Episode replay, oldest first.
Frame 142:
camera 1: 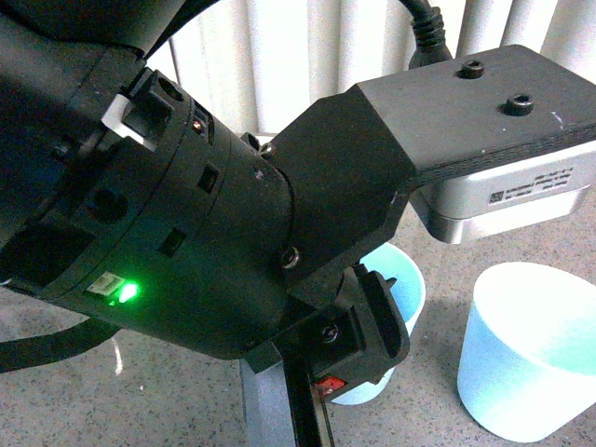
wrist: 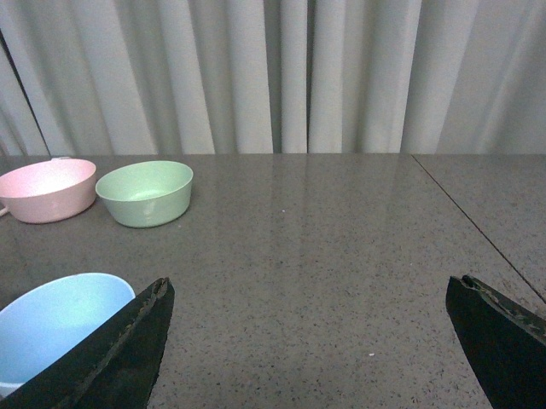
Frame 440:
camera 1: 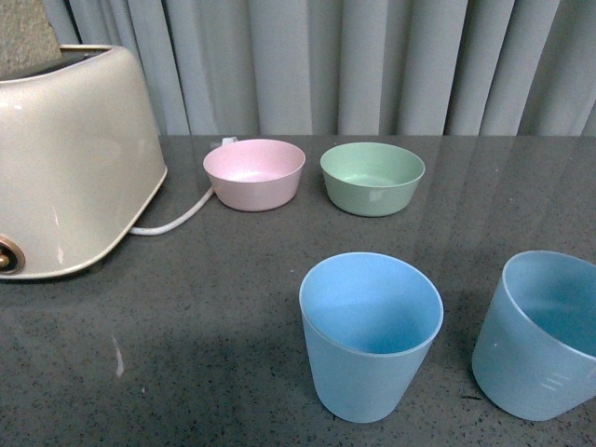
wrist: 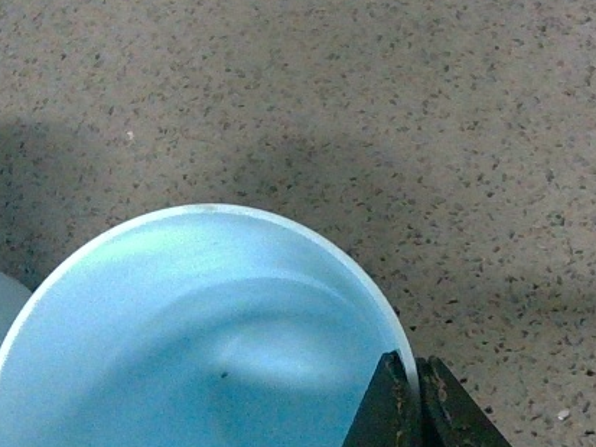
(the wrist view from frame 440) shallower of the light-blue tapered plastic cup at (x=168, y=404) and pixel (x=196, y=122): The light-blue tapered plastic cup at (x=168, y=404)
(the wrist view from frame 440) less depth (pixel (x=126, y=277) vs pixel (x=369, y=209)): Pixel (x=126, y=277)
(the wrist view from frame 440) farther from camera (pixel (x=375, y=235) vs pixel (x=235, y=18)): Pixel (x=235, y=18)
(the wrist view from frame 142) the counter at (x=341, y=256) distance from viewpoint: 36 cm
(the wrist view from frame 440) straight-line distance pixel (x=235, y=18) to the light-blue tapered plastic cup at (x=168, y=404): 14 cm
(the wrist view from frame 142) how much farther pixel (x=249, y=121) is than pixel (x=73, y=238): 19 cm
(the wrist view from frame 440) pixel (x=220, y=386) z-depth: 16 cm
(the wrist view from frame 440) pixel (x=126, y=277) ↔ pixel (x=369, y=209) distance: 9 cm
